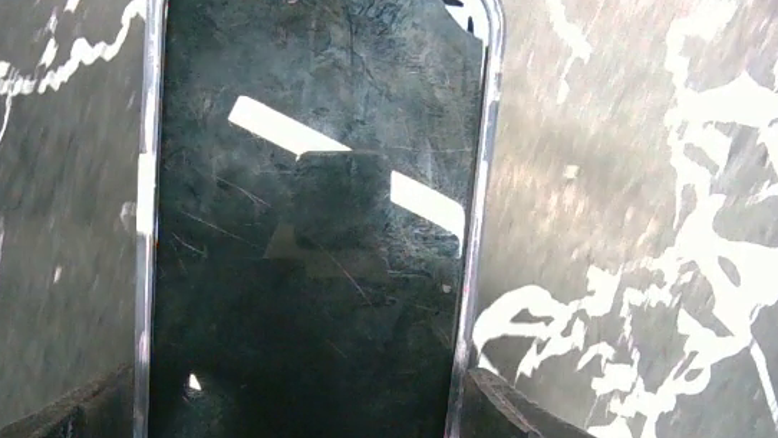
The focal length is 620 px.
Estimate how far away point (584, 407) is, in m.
0.15
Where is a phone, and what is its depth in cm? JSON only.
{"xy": [325, 59], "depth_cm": 13.9}
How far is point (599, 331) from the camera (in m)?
0.15
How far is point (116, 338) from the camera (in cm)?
16.1
